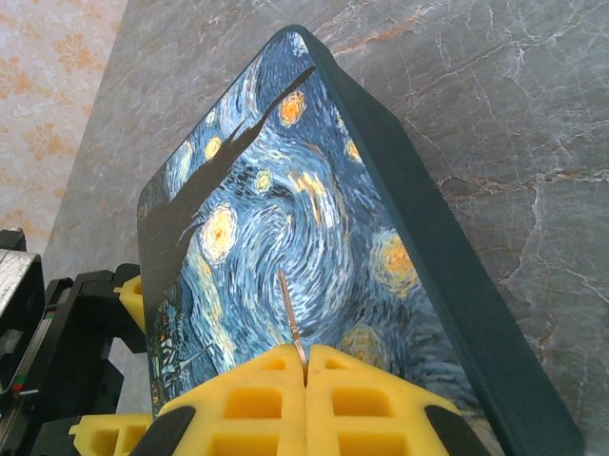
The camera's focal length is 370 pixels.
How far off is the point at (72, 443) from the thin key at (291, 313)?
(1) 11.6 centimeters (2) 7.2 centimeters (3) 4.5 centimeters
1
Range to the point at (478, 76)?
(1) 16.7 centimeters (2) 28.7 centimeters (3) 49.2 centimeters (4) 84.4 centimeters
1
Between the point at (140, 400) and the thin key at (291, 313), which is further from where the shot was taken?
(1) the thin key at (291, 313) (2) the point at (140, 400)
2
Which sits in front relative to the camera, the point at (72, 443) or the point at (159, 100)?
(1) the point at (72, 443) (2) the point at (159, 100)
1
